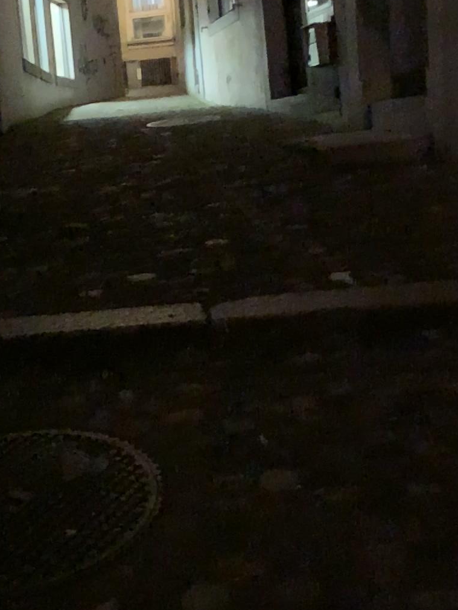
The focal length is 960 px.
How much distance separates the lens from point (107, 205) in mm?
4657

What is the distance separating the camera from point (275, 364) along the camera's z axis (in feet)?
9.75

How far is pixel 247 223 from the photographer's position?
433 cm

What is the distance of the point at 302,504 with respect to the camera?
7.41 ft

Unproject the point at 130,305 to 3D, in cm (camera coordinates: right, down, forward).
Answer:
(-35, 0, 341)

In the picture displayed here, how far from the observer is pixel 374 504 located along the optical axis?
88.9 inches

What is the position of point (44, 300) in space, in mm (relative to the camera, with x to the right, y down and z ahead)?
(-669, -17, 3463)

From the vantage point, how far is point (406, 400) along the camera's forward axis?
2730mm

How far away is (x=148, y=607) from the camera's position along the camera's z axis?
1.93 metres

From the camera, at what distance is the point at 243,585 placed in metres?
1.98

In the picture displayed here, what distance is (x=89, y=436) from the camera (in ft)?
8.55
